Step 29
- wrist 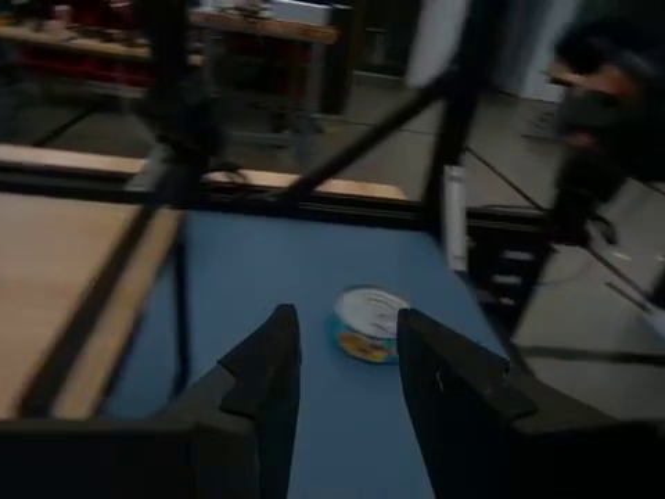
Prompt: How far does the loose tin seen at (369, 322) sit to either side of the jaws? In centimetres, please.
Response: 4.1 to the right

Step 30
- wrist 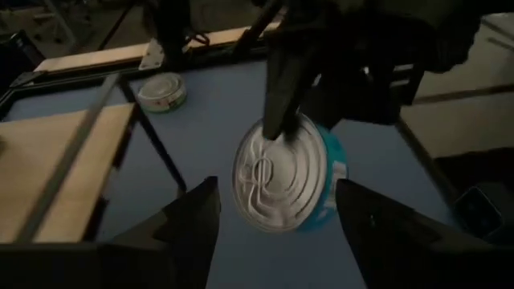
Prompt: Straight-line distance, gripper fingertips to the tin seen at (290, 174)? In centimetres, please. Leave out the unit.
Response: 6.1

